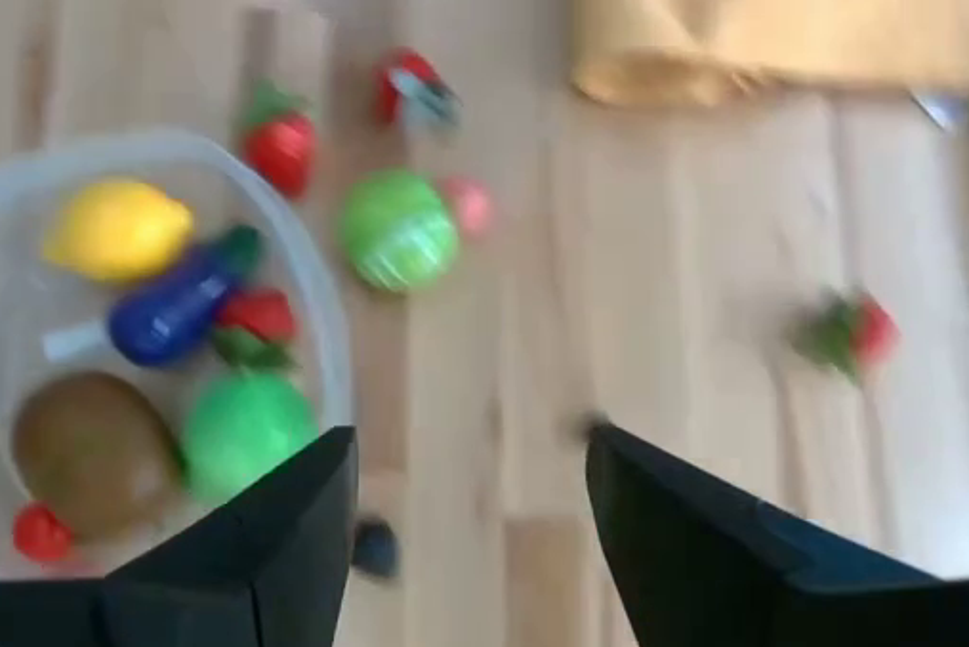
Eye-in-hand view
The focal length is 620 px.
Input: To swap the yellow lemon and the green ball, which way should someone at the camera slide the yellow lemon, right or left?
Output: right
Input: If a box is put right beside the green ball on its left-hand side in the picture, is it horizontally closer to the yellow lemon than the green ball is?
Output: yes
